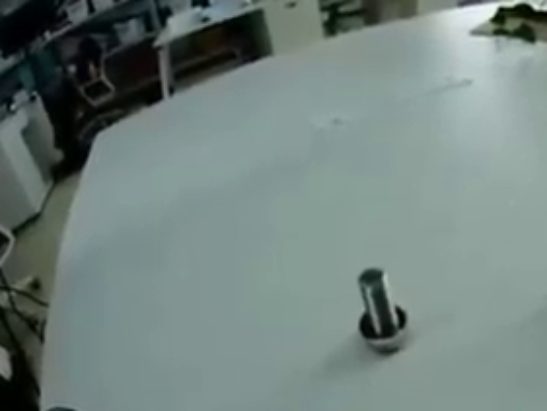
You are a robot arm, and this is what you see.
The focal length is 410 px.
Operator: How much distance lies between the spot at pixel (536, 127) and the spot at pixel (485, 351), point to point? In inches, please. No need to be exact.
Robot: I'd say 14 in.
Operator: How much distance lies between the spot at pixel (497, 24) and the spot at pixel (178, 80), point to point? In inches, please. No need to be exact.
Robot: I'd say 161 in.
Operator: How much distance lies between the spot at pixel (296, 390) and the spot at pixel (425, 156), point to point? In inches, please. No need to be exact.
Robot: I'd say 13 in.
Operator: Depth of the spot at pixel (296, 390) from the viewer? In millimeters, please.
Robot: That's 284 mm.
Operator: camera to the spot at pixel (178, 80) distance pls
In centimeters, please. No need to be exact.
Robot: That's 442 cm.
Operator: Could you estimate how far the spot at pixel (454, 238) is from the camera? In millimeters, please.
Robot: Looks like 351 mm.
